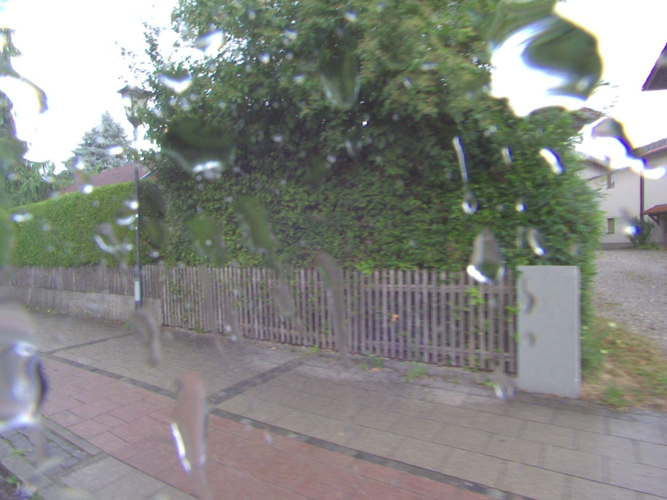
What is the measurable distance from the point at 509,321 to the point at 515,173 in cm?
142

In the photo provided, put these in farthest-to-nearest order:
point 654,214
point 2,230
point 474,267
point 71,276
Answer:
point 654,214
point 2,230
point 71,276
point 474,267

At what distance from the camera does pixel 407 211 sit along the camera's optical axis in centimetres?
480

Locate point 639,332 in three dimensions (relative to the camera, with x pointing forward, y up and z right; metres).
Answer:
(6.06, -1.11, 4.29)

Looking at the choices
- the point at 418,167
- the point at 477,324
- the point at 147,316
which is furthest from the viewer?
the point at 147,316

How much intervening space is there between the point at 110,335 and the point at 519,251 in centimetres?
614

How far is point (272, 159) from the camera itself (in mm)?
5469

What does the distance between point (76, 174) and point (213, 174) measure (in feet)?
74.0

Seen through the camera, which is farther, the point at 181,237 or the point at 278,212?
the point at 181,237

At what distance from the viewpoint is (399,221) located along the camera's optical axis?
4900 millimetres

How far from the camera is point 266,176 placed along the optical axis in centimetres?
583

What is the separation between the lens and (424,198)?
485cm

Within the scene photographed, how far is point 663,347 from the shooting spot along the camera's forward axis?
5362 mm

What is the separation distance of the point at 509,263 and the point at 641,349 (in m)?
2.46

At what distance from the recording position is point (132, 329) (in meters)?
7.17

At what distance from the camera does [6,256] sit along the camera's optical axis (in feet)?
38.2

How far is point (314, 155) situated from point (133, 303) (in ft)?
15.5

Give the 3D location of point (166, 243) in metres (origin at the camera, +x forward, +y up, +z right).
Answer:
(7.09, 0.11, -2.88)

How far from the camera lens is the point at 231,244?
623cm

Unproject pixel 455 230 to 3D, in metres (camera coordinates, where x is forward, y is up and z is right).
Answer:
(4.63, 0.20, 1.32)

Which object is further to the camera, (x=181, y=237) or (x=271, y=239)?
(x=181, y=237)

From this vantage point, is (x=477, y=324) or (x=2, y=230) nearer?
(x=477, y=324)

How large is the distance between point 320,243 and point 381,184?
104cm
